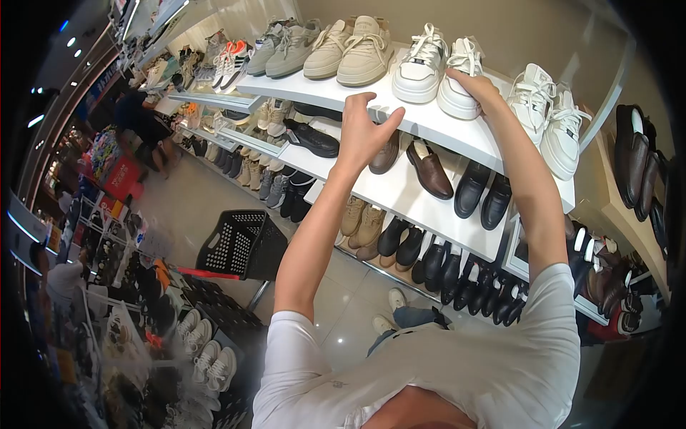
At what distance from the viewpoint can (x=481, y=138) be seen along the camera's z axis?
0.336 m

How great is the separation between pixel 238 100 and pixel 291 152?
338 mm

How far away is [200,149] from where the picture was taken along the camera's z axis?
180.5 cm

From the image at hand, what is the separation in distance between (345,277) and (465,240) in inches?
42.75

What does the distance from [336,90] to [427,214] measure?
486 mm

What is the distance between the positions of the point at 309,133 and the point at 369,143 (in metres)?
0.606

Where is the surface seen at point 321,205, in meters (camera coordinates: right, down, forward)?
(-0.034, -0.010, 0.319)

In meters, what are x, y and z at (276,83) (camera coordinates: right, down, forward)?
(-0.190, -0.355, 0.515)

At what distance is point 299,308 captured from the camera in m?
0.306

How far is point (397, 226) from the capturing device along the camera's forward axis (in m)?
1.021

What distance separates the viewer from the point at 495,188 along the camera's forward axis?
24.54 inches

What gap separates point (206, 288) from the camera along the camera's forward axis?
1.311 m

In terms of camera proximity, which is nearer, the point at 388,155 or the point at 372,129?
the point at 372,129

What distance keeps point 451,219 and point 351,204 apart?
1.673 ft

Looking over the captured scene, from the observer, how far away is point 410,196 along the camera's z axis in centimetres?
75.6

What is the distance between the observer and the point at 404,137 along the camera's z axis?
2.797 feet

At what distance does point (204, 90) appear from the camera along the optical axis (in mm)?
896

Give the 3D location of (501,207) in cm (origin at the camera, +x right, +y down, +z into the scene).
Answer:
(53.6, -1.5, 61.8)

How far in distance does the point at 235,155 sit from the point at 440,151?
1.548 metres
